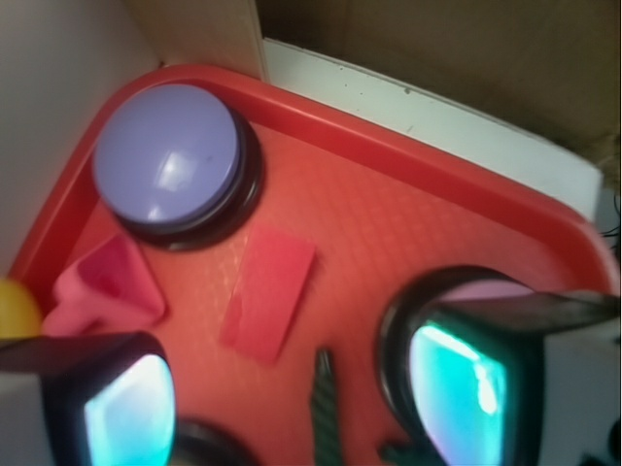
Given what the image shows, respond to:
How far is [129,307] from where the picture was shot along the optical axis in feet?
0.471

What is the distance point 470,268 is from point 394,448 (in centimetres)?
9.2

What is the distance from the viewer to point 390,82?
0.629ft

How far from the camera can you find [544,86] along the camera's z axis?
163mm

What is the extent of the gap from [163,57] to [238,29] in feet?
0.242

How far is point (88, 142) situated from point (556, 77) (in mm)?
257

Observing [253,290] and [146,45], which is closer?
[253,290]

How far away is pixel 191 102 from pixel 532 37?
0.171 meters

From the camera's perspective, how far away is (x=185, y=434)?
0.147 meters

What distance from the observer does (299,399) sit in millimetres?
154

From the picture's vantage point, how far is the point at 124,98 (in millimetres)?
179

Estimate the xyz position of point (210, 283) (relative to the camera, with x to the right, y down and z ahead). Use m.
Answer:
(-0.045, 0.024, 0.168)

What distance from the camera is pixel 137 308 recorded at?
148mm

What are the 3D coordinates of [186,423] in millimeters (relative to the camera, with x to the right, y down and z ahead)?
(-53, 90, 151)

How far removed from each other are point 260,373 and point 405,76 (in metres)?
0.193

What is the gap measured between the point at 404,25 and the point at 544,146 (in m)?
0.109

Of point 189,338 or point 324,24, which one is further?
point 324,24

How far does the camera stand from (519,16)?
13.9 cm

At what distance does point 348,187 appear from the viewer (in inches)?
6.89

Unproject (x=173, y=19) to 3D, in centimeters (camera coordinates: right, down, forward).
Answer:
(-6.4, -11.5, 16.1)

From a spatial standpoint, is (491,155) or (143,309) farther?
(491,155)
